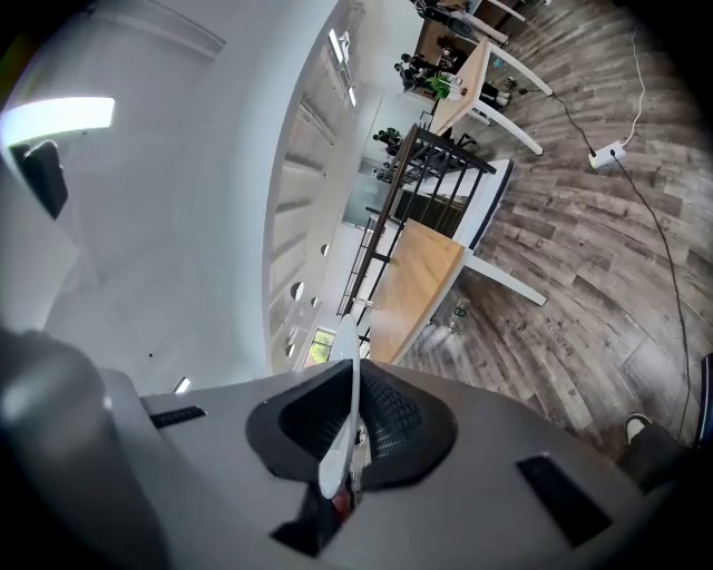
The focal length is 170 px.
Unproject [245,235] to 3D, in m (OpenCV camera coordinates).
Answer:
(-1.209, -0.473, 1.606)

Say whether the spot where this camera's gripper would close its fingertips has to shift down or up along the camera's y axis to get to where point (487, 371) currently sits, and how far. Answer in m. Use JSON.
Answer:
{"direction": "down", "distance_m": 0.549}

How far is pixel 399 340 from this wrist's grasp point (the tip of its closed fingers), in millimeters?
740

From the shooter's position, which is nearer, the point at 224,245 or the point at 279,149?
the point at 279,149

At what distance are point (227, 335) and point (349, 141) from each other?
6313 millimetres

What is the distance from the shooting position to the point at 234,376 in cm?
282.1

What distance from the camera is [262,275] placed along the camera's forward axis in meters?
1.940

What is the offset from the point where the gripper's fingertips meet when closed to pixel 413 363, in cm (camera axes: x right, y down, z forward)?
(65.2, 90.4, 161.8)

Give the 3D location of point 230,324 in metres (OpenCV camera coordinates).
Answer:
(-2.073, 0.749, 2.320)

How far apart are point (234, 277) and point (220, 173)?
1.248m

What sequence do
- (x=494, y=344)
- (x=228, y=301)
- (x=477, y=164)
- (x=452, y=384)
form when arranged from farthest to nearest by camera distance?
1. (x=228, y=301)
2. (x=477, y=164)
3. (x=494, y=344)
4. (x=452, y=384)

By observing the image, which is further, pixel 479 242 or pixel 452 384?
pixel 479 242

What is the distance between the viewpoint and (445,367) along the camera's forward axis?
1245mm

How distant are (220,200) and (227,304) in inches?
57.87

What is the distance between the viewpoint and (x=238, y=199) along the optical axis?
1415mm

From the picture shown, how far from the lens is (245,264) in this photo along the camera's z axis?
1.781 m

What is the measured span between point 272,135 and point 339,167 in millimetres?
4649

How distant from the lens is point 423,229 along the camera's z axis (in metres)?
0.944

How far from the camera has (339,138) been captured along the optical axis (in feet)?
15.067

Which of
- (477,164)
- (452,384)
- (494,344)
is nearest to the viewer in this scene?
(452,384)

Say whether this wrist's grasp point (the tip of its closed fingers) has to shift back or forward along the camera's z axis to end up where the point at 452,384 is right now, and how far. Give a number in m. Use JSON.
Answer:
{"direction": "back", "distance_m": 0.035}

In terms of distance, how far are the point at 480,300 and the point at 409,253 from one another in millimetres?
710

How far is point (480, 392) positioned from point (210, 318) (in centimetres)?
340.7

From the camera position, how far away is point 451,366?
1174 mm

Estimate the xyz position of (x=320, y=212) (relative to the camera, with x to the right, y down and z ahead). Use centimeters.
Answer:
(-130.0, -238.8, 568.9)

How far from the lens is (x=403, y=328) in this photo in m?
0.773

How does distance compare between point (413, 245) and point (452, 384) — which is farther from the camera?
point (413, 245)
